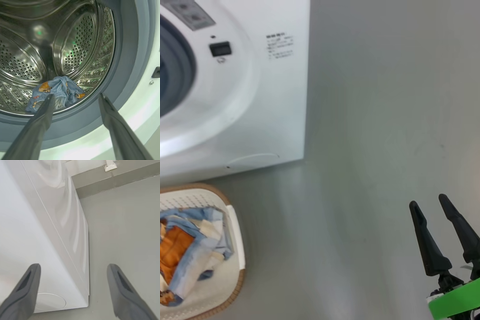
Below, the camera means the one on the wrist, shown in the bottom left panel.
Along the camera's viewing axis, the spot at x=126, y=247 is 63 cm out.
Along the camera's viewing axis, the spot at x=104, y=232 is 72 cm out.
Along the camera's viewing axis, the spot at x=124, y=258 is 59 cm out.
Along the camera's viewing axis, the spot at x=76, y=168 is 104 cm out.
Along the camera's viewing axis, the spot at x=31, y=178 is 29 cm out.
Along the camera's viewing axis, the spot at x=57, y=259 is 36 cm out.
